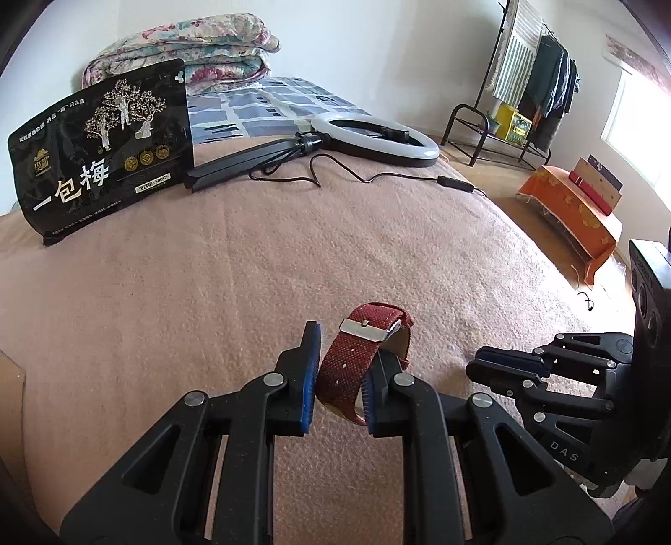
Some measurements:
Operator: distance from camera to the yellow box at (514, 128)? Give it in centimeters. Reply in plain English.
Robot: The camera sees the yellow box at (514, 128) at a depth of 146.3 centimetres.
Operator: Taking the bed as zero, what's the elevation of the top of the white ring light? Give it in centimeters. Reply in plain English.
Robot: Measured up from the bed, the highest point of the white ring light is at 3.3 centimetres.
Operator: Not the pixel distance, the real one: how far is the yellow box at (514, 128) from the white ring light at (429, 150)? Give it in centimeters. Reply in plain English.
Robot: As the crow flies, the yellow box at (514, 128) to the white ring light at (429, 150) is 185.6 centimetres.
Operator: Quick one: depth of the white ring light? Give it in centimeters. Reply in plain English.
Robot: Looking through the camera, the white ring light is about 40.0 centimetres away.
